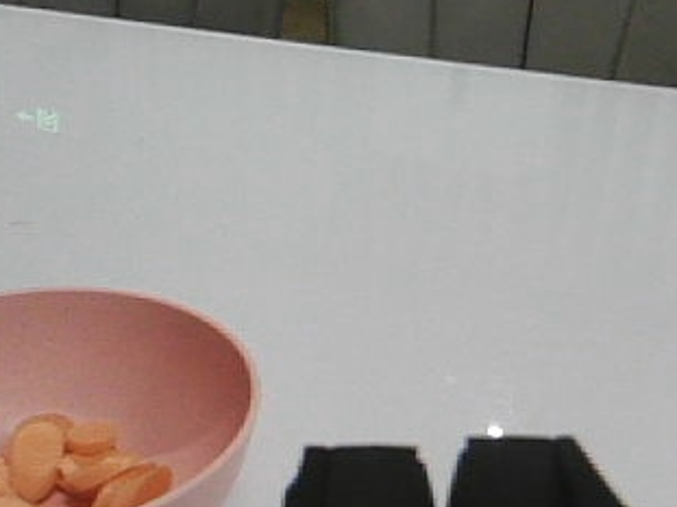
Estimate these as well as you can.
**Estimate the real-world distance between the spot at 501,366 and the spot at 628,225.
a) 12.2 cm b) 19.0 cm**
b

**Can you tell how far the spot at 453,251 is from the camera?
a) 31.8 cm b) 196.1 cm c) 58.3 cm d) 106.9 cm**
c

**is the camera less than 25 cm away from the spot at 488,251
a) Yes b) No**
b

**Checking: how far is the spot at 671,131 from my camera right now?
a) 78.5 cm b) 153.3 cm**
a

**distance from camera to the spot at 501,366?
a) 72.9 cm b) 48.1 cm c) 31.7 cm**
b

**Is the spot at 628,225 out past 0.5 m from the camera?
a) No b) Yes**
b

